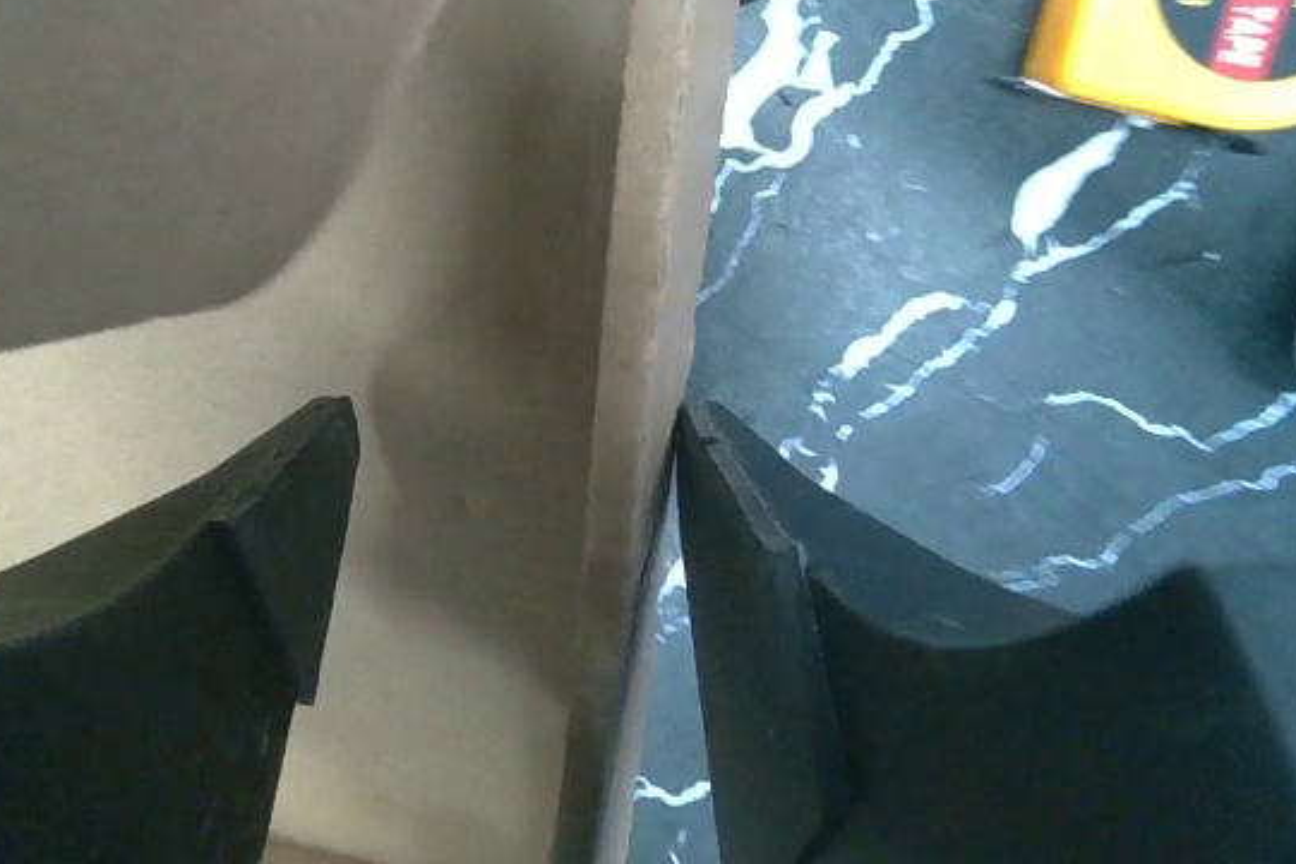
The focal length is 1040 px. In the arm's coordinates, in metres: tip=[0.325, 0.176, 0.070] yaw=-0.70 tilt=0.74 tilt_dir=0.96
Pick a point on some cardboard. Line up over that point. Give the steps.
Cardboard: at (452, 274)
Going straight down, the gripper lands at: (520, 395)
Offset right in the picture ≈ -0.011 m
Offset up in the picture ≈ 0.018 m
Picture right, in the arm's axes = (cos(yaw), sin(yaw)) = (cos(-0.70), sin(-0.70)) = (0.765, -0.644)
Picture up, in the arm's axes = (-sin(yaw), cos(yaw)) = (0.644, 0.765)
Move = offset right · picture right + offset up · picture up = -0.011 · (0.765, -0.644) + 0.018 · (0.644, 0.765) = (0.003, 0.021) m
New position = tip + move = (0.325, 0.176) + (0.003, 0.021) = (0.328, 0.197) m
Distance to move = √(0.003² + 0.021²) = 0.021 m
Already lined up (within 0.02 m)? 0.021 ≥ 0.02, so no
